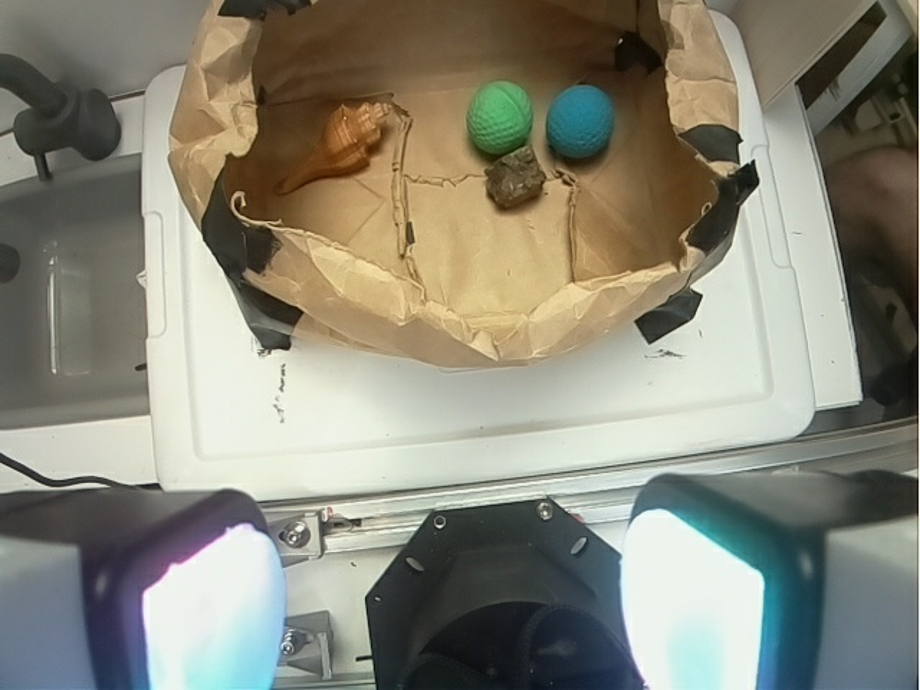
1. Estimate the smooth teal-blue ball at (582, 121)'s real width, not how big it looks in the image. Reply in plain English.
I'd say 1.6 inches.
2. Is the width of the green ball at (499, 117) above 3.2 inches?
No
3. What is the depth value of the white tray? Reply in plain English.
About 11.8 inches.
4. Please tell me the depth of the green ball at (499, 117) as seen from the camera. Reply in plain English.
Approximately 10.9 inches.
